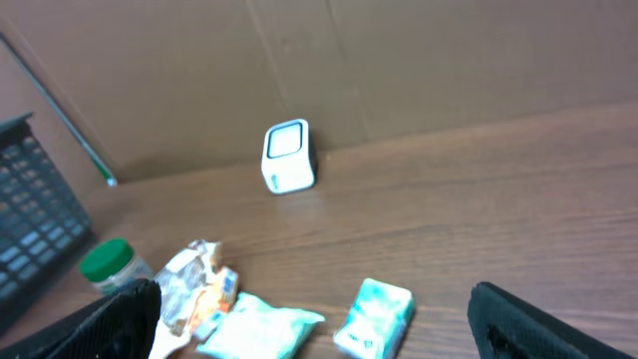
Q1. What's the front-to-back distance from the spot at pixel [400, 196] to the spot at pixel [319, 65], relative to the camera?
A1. It's 11.5 cm farther away.

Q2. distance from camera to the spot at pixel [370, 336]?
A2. That's 28.6 cm.

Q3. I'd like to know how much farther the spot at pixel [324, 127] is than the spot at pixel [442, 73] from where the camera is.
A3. Roughly 12.9 cm farther from the camera.

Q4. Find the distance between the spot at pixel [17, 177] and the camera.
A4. The depth is 55.0 cm.

